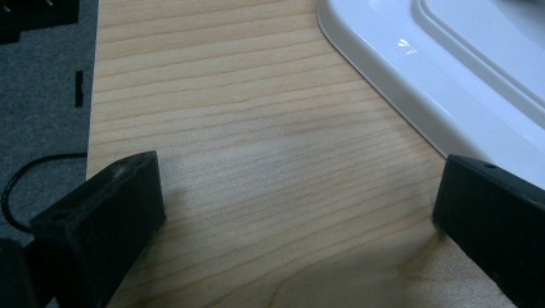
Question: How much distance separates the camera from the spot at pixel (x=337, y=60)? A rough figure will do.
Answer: It's roughly 13 cm from the lens.

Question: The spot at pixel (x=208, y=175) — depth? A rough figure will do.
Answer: I'd say 11 cm.

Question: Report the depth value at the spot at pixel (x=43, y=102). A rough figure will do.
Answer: About 103 cm.

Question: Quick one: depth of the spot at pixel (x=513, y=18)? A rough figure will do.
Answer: I'd say 14 cm.

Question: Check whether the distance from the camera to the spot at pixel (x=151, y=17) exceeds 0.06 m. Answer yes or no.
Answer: yes

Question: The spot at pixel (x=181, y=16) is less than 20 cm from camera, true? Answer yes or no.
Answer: yes

